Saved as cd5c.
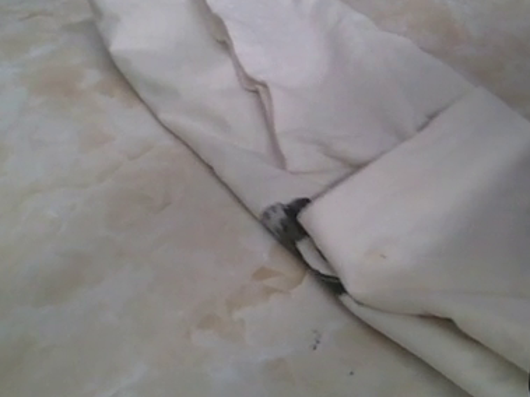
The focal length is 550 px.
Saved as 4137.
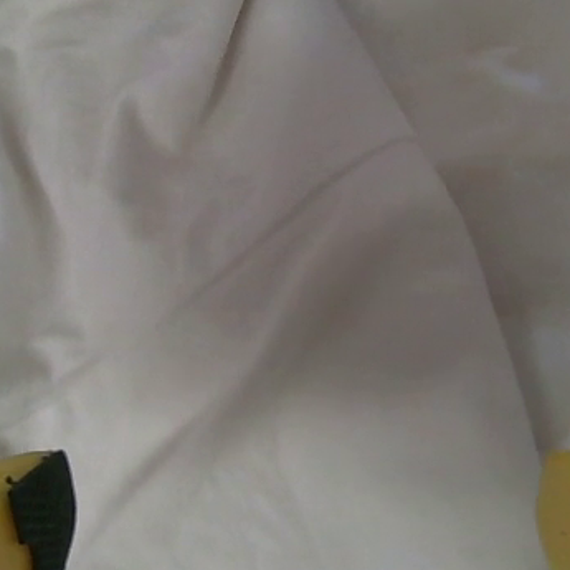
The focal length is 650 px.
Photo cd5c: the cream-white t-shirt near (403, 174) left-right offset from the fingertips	Right 76 mm
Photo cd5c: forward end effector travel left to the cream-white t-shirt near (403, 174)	186 mm
